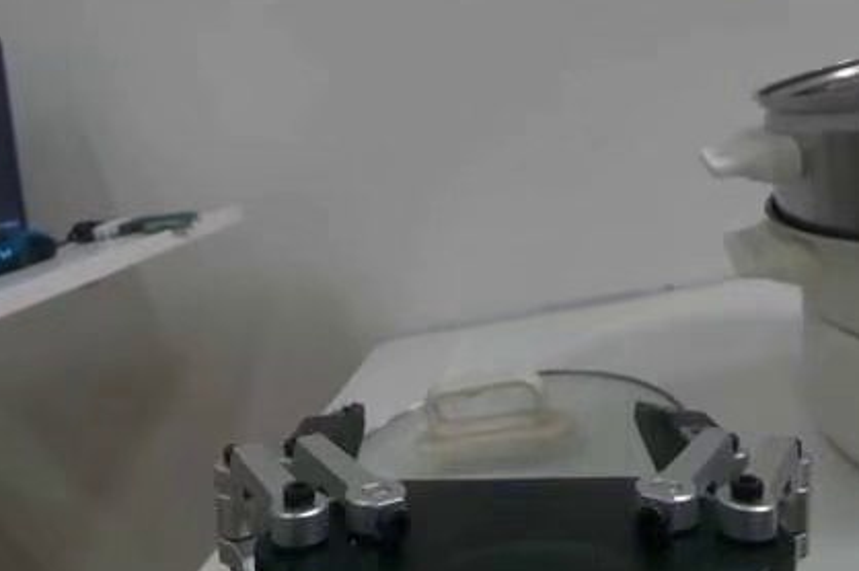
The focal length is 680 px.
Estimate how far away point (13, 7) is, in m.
0.825
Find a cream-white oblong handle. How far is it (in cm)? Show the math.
Position in the image: (759, 155)
Opposite edges: (701, 156), (800, 156)
Size in pixels = 800 - 701 = 99 px
Actual size ~ 5.5 cm
Depth = focal length * actual size / size in pixels = 680 * 5.5 / 99 = 37.8 cm
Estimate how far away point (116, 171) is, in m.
0.859
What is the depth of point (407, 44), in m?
0.758
